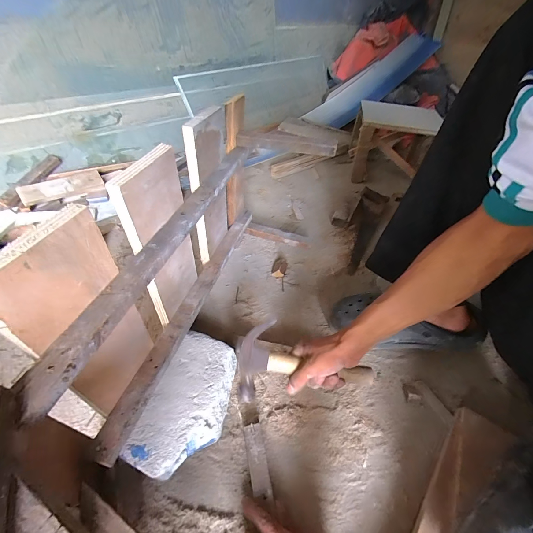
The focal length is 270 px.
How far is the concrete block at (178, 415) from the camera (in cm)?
43.6
